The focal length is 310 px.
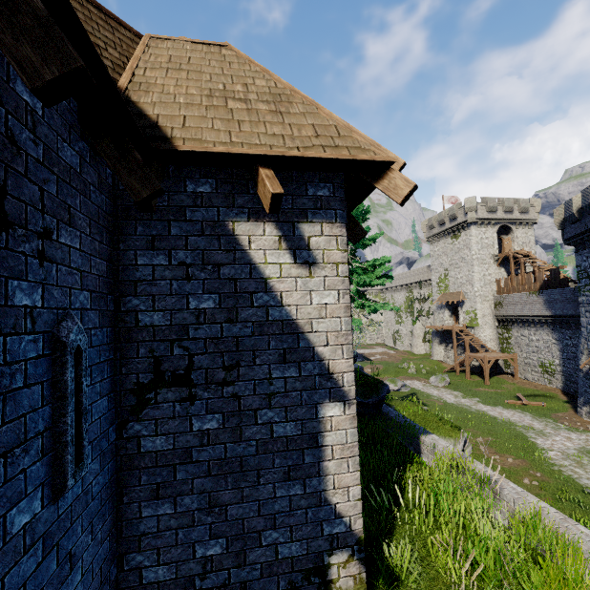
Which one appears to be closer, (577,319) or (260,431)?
(260,431)

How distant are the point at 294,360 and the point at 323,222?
1.90m

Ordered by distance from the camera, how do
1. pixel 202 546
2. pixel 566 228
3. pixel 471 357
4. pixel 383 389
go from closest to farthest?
pixel 202 546, pixel 383 389, pixel 566 228, pixel 471 357

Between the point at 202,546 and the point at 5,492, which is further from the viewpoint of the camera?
the point at 202,546

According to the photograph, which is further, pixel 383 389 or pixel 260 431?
pixel 383 389

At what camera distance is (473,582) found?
4424 mm

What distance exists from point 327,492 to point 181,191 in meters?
4.32

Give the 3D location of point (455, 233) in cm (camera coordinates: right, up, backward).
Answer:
(2311, 882, -4370)

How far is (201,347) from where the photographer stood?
3831mm

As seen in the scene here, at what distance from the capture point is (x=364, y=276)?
1433cm

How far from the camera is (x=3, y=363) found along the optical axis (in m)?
1.97

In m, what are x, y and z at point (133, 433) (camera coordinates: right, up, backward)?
(-1.92, -1.65, -3.63)

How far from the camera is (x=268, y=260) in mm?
4046

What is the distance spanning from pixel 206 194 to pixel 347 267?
210 centimetres

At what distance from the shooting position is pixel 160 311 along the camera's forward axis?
149 inches

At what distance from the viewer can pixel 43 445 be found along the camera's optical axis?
91.4 inches

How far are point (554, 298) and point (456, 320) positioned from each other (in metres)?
16.8

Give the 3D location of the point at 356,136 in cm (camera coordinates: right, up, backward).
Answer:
(83, 213, -414)

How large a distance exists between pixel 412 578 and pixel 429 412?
12638 millimetres

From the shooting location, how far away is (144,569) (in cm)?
355

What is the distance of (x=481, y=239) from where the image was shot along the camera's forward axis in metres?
40.8

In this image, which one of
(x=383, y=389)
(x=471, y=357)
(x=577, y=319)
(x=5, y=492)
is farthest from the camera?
(x=471, y=357)

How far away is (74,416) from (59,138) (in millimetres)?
2424
